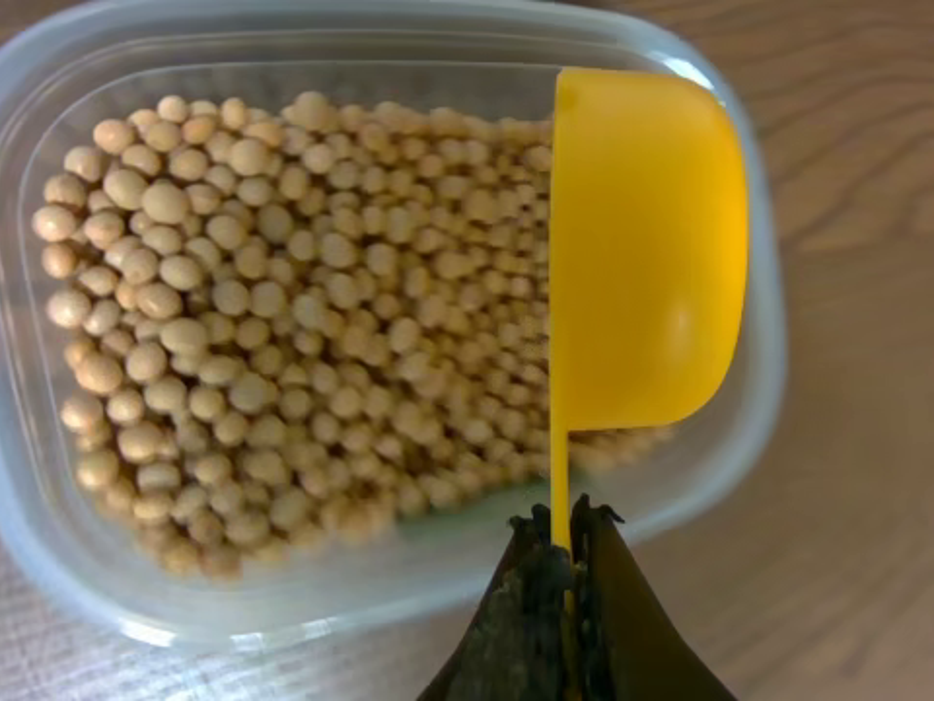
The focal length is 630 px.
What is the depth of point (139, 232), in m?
0.119
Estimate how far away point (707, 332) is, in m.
0.096
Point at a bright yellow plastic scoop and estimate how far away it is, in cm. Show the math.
Location: (646, 176)
Opposite edges: (552, 307), (741, 311)
Size in pixels = sqrt((741 - 552)**2 + (311 - 307)**2) = 189 px
True size ~ 3.0 cm
Distance from the camera = focal length * true size / size in pixels = 630 * 3.0 / 189 = 10.0 cm
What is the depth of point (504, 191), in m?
0.155
